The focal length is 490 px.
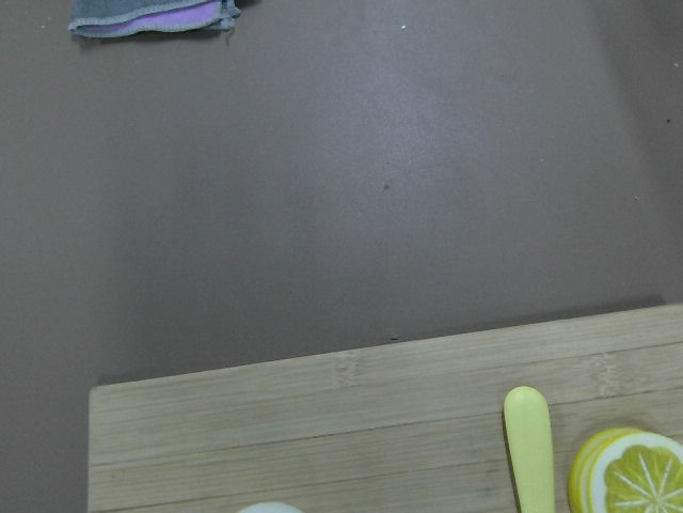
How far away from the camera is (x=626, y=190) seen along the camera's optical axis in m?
0.302

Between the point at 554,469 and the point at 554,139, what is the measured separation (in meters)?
0.196

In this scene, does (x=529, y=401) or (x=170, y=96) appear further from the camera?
(x=170, y=96)

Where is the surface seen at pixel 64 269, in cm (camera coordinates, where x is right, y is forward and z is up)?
(-17.6, 31.2, -0.9)

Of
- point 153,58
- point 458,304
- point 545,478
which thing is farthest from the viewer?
point 153,58

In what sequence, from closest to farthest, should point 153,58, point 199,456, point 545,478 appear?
point 545,478, point 199,456, point 153,58

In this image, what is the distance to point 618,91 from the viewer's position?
0.321 m

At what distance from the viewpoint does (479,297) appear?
11.38 inches

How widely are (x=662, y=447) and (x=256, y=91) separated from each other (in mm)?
311

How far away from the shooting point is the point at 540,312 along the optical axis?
0.932 ft

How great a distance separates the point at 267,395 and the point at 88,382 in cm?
11.3

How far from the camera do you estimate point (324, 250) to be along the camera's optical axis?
11.97 inches

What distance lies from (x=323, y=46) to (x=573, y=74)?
0.170 meters

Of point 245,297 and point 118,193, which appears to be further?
point 118,193

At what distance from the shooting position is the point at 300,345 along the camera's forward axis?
11.35 inches

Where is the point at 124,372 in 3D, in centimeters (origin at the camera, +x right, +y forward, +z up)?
(-12.9, 29.1, -6.9)

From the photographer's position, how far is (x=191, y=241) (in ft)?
1.024

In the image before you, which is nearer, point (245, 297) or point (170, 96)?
point (245, 297)

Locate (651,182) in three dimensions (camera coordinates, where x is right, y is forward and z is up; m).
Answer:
(0.189, 0.302, 0.045)

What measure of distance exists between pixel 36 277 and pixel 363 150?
22.3 centimetres

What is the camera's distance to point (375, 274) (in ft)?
0.977

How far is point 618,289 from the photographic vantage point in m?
0.285

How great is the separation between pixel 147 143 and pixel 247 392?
0.183 meters
